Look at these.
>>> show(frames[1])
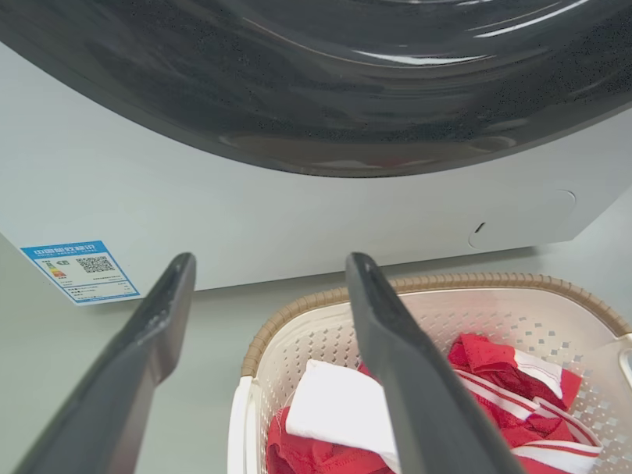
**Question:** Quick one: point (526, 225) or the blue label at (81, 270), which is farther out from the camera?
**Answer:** Point (526, 225).

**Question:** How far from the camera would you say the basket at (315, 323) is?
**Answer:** 35.3 cm.

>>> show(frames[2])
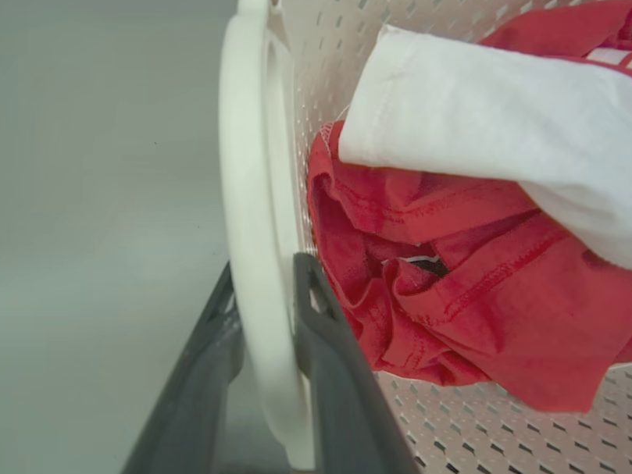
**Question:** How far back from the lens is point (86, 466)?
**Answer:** 32.4 cm.

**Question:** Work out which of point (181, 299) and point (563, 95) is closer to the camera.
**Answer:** Point (563, 95).

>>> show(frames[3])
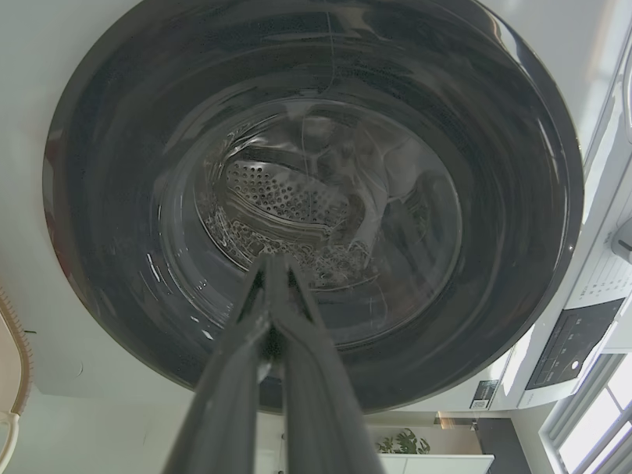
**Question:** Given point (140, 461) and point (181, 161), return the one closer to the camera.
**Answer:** Point (181, 161).

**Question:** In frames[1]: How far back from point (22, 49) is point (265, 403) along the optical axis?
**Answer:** 14.1 cm.

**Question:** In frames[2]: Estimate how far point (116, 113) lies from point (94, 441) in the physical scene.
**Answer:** 31.5 cm.

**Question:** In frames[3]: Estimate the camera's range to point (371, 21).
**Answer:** 27.2 cm.

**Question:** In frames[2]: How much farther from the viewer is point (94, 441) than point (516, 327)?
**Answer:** 17.4 cm.

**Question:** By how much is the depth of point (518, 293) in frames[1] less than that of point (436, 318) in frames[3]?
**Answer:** 8.5 cm.

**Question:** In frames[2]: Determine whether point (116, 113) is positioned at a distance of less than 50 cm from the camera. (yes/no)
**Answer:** Yes.

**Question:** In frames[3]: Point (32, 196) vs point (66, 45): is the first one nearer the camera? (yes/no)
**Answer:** No.

